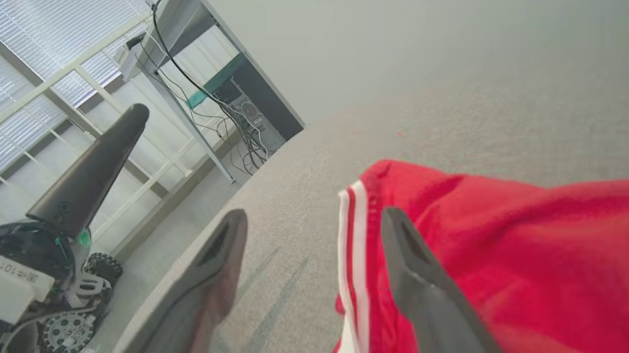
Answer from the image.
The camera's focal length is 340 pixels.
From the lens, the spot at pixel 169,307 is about 7.0 cm away.
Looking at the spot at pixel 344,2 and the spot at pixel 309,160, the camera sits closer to the spot at pixel 309,160.
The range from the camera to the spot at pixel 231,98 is 153.9 cm.
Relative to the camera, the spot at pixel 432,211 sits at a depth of 14.1 cm.
